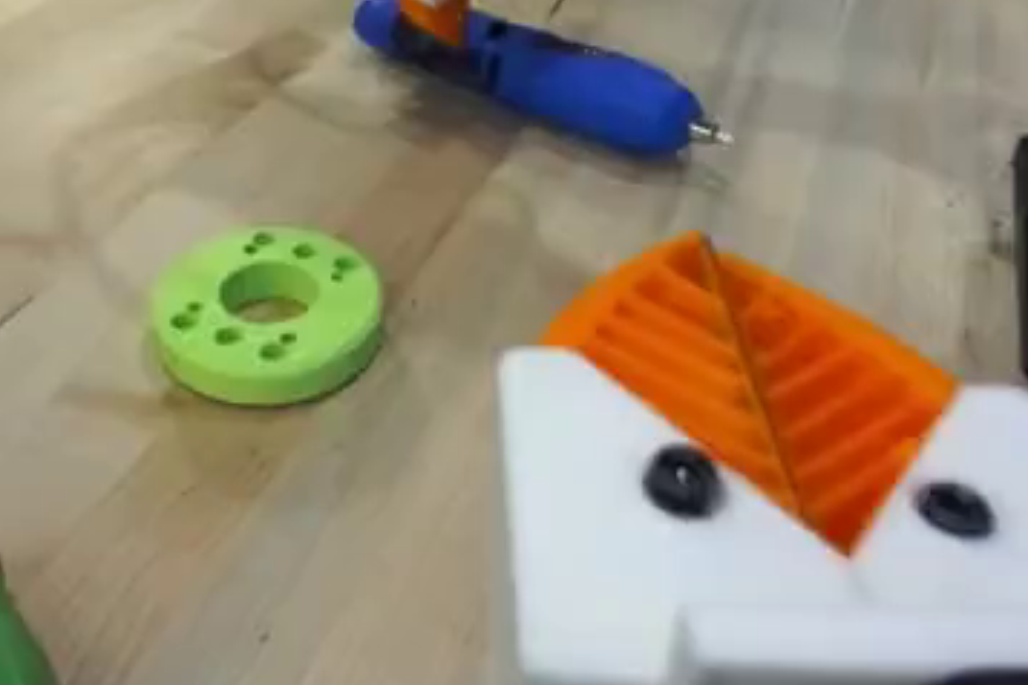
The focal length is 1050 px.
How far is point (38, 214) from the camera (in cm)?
47.7
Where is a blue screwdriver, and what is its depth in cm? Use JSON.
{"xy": [568, 84], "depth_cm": 53.0}
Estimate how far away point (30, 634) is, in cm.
28.8
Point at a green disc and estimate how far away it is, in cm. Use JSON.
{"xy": [263, 320], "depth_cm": 42.0}
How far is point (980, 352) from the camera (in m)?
0.432
